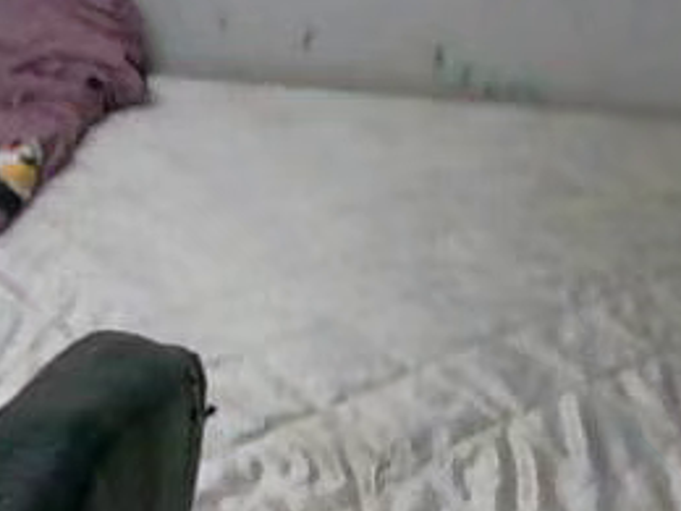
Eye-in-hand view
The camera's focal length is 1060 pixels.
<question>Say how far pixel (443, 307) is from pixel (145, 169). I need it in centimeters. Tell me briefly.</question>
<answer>The Euclidean distance from pixel (443, 307) to pixel (145, 169) measures 42.6 centimeters.</answer>
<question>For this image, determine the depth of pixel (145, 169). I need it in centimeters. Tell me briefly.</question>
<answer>Looking through the camera, pixel (145, 169) is about 119.3 centimeters away.</answer>
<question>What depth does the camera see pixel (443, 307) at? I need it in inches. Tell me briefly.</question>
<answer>In camera coordinates, pixel (443, 307) has a depth of 36.5 inches.</answer>
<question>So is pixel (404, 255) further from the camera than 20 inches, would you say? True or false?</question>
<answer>True.</answer>
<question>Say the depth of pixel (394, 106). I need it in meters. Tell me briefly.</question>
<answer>Pixel (394, 106) sits 1.422 meters from the camera.</answer>
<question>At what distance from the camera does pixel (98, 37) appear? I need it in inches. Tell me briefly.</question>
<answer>Seen from the camera, pixel (98, 37) lies at a depth of 54.1 inches.</answer>
